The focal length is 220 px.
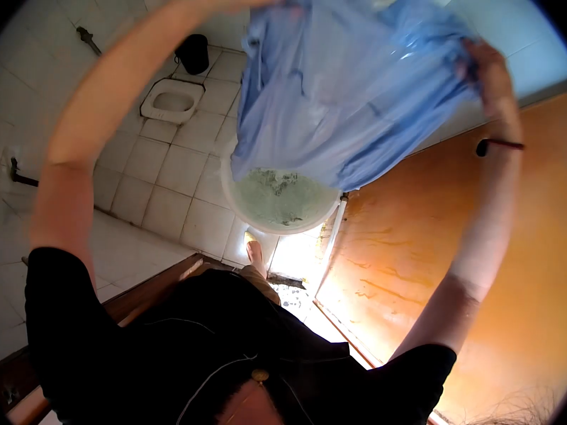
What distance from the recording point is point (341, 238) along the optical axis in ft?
3.141

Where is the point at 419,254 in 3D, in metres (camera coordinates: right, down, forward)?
(0.349, 0.103, 0.472)

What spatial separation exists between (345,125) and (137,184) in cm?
135.2

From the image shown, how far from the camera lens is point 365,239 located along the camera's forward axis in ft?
2.484

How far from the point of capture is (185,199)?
1302mm

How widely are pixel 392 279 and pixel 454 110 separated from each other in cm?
47.3

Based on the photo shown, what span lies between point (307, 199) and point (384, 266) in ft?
1.419

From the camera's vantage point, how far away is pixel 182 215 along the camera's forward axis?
1.292m

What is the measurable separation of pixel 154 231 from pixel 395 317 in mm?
1387

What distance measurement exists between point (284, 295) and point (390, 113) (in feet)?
3.835

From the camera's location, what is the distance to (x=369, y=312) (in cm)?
55.9

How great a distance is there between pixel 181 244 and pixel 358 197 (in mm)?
1069

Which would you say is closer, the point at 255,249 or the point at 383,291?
the point at 383,291

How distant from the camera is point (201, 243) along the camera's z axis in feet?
4.161

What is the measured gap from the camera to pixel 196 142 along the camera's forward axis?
130.2cm

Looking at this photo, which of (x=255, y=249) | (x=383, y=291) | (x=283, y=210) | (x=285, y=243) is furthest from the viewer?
(x=285, y=243)

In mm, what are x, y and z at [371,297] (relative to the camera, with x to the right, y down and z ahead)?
(268, 257, 592)

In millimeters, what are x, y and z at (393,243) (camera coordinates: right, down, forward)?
(332, 92, 591)

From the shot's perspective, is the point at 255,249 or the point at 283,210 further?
the point at 255,249

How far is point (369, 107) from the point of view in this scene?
0.320 meters

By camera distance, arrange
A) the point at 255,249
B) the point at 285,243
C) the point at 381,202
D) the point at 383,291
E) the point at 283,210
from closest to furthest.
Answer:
the point at 383,291 → the point at 381,202 → the point at 283,210 → the point at 255,249 → the point at 285,243

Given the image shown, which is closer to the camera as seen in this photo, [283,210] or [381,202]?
[381,202]

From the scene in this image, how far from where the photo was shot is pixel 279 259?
1345mm
